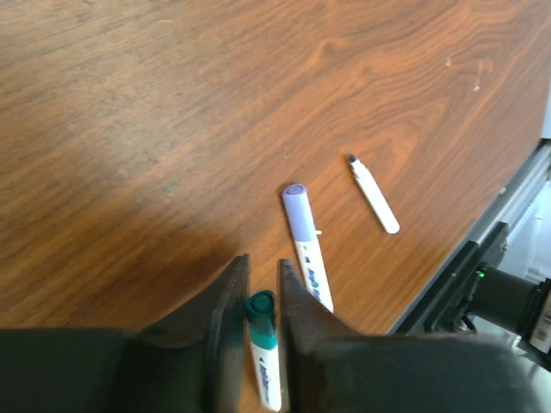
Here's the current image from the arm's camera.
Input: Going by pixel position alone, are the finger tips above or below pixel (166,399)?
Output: In the photo, the finger tips are above pixel (166,399).
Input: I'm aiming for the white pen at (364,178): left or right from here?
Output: Easy: right.
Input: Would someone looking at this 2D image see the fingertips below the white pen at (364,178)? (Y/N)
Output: Y.
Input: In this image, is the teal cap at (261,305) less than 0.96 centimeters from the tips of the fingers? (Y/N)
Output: N.
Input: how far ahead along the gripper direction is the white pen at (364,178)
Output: It's 0.070 meters.
